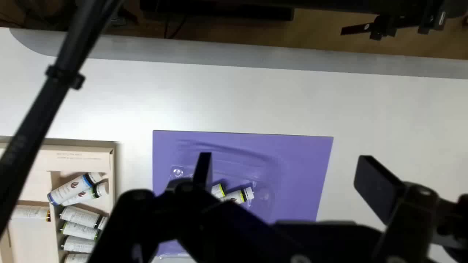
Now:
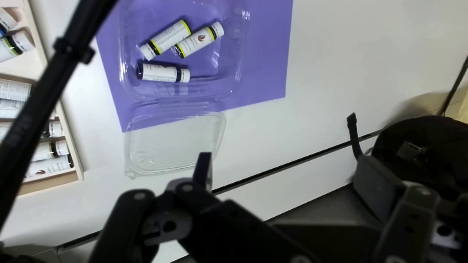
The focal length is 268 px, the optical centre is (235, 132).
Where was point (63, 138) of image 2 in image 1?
hidden
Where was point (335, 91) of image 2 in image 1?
hidden
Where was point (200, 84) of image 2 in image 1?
hidden
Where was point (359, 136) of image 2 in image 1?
out of view
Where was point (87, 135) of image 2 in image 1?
hidden
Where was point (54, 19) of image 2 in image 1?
[127, 174]
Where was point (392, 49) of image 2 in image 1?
hidden
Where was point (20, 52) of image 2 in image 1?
[98, 196]
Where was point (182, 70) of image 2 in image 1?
hidden
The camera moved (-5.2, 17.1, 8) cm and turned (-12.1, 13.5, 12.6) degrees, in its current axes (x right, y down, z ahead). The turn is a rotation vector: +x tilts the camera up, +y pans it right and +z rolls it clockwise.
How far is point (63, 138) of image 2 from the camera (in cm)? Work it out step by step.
Same point in image 1: hidden, so can't triangulate
Estimated depth: about 39.8 cm
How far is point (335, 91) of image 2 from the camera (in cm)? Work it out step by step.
Same point in image 1: hidden, so can't triangulate
Estimated depth: about 62.8 cm
